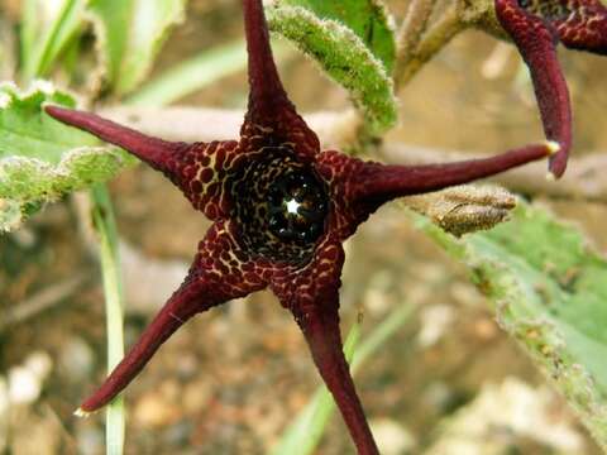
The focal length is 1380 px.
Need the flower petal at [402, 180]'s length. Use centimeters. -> My estimate is 1.7 cm.
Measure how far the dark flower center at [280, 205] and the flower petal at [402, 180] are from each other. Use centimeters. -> Around 1.8 cm, point to point.
